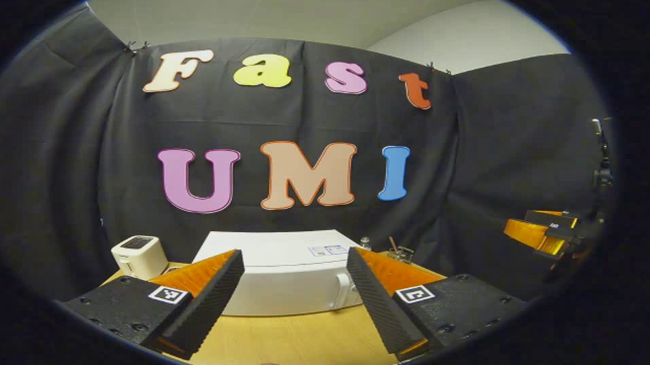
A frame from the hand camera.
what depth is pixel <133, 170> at It's roughly 556 millimetres from the lens.
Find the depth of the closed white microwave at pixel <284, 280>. 406 millimetres.
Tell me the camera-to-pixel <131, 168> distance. About 550 millimetres from the camera.
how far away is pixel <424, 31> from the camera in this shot It's 1376 millimetres away.
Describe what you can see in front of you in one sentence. A gripper with black and orange fingers faces a white box-shaped appliance with a handle and a small cream-coloured item, with colourful letters spelling 'Fast UMI' on a black cloth behind them.
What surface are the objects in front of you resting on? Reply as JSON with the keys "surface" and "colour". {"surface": "wooden-looking tabletop", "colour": "light yellow-brown"}
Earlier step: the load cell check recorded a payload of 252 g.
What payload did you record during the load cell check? 252 g
